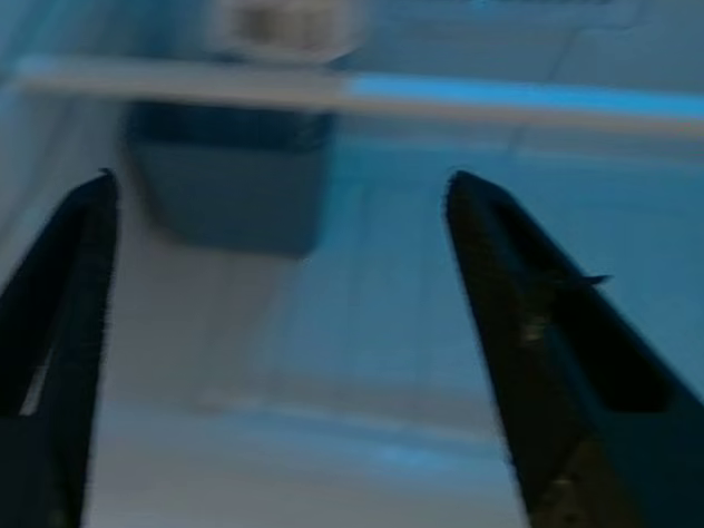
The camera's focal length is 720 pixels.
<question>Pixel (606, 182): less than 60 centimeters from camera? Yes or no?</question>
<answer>yes</answer>
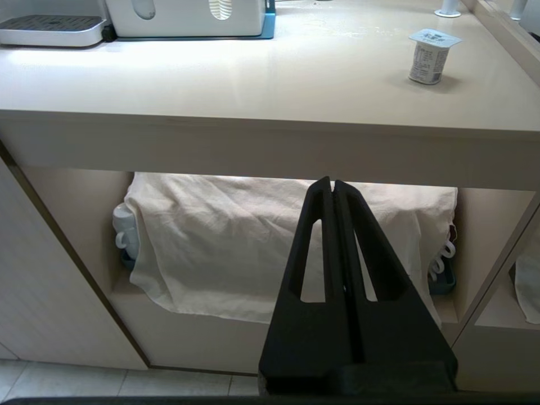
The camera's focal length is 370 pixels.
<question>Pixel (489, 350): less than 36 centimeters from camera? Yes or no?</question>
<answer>no</answer>
